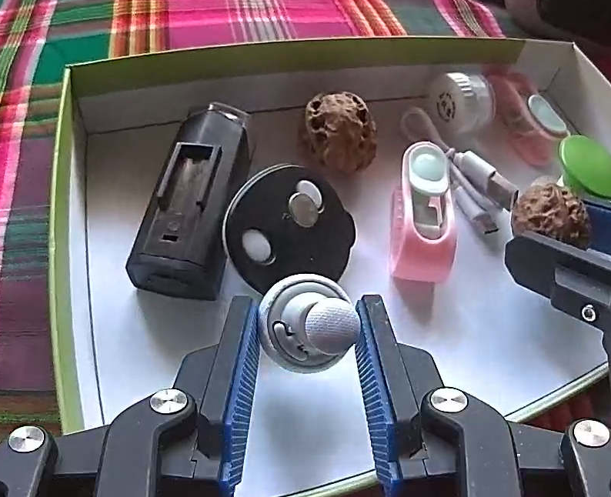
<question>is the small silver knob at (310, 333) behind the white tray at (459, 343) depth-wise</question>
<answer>no</answer>
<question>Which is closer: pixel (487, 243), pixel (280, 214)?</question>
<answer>pixel (280, 214)</answer>
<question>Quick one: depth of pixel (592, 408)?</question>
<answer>approx. 144 millimeters</answer>
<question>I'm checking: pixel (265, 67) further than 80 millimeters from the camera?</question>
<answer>yes</answer>
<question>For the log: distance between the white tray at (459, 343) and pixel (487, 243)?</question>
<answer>approx. 44 millimeters</answer>
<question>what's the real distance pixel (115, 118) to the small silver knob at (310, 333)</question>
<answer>approx. 119 millimeters</answer>
